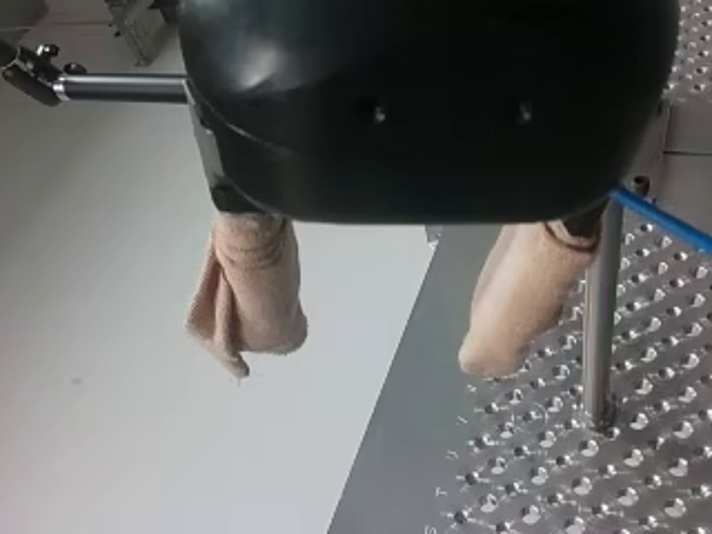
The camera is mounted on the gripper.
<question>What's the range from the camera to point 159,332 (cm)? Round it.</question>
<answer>145 cm</answer>
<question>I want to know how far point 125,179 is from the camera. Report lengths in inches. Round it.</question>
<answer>72 in</answer>
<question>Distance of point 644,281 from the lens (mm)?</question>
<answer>387 mm</answer>
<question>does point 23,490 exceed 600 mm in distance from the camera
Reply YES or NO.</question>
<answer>YES</answer>
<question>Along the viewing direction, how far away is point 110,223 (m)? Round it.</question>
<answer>1.72 m</answer>
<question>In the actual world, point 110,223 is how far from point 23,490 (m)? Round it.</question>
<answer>0.70 m</answer>
